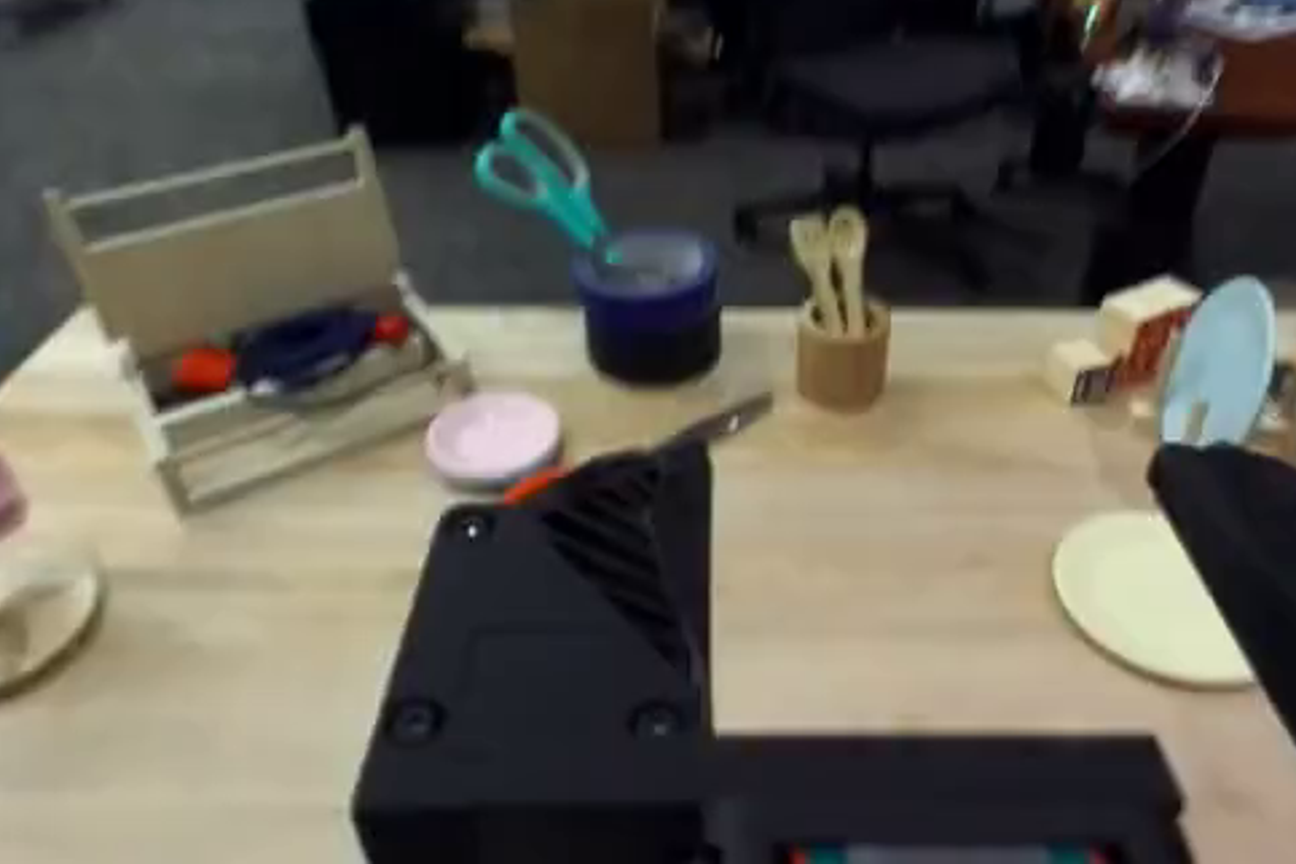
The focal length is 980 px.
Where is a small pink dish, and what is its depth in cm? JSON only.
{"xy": [495, 438], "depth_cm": 59.7}
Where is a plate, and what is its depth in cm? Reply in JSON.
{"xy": [1128, 583], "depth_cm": 51.2}
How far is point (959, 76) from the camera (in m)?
2.24
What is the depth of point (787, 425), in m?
0.62
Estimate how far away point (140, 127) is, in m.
3.44
